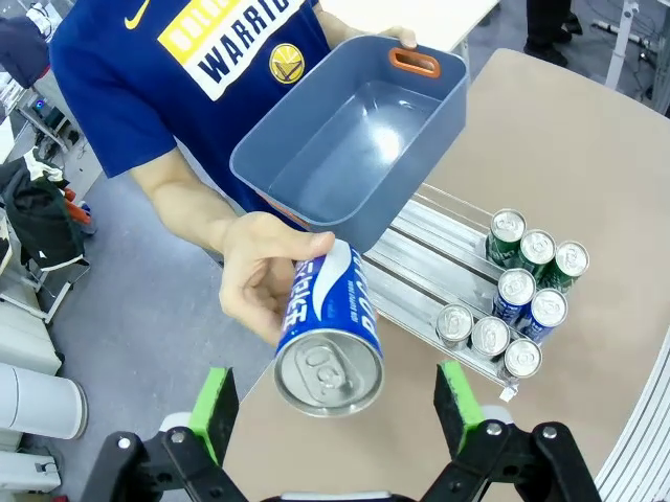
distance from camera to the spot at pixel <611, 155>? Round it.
Approximately 62 centimeters.
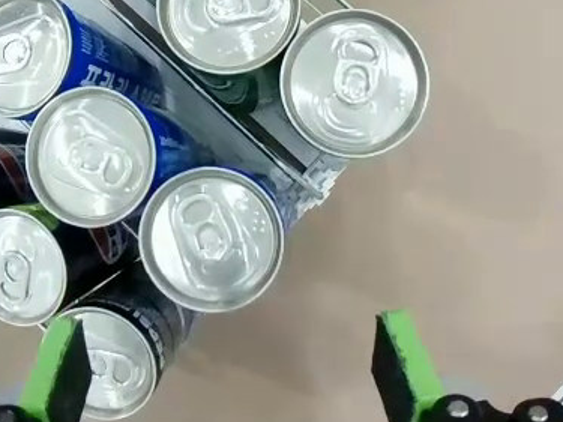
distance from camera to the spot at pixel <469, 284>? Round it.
Approximately 33 centimeters.
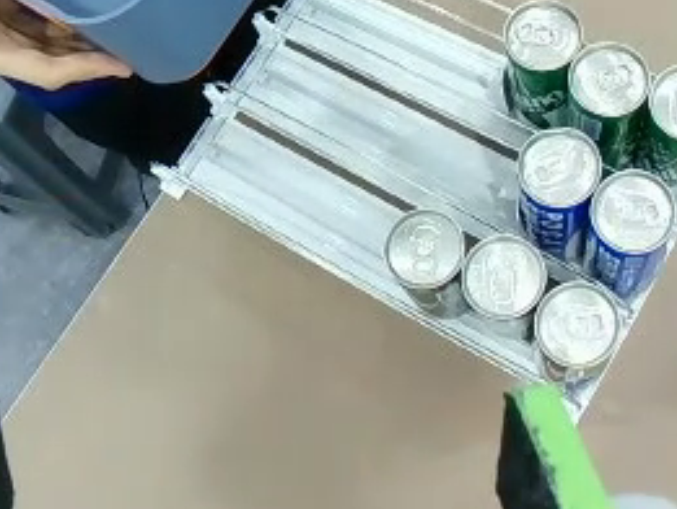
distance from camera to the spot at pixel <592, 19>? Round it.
Approximately 72 centimeters.
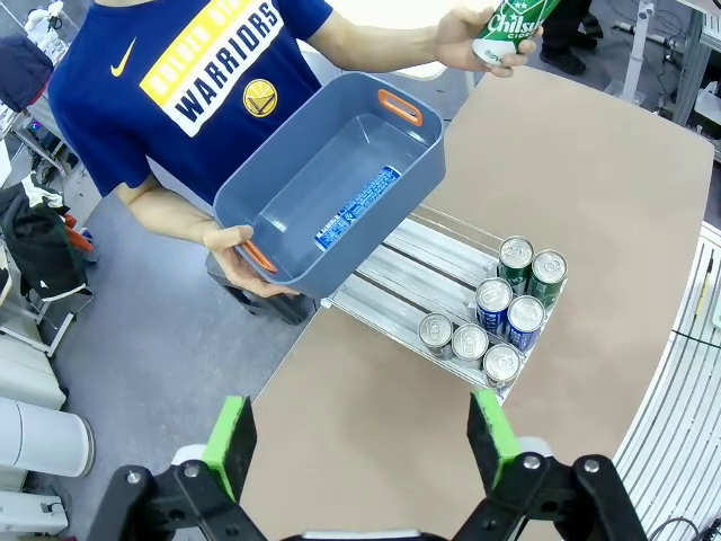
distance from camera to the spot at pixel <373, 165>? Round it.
Approximately 57 centimeters.
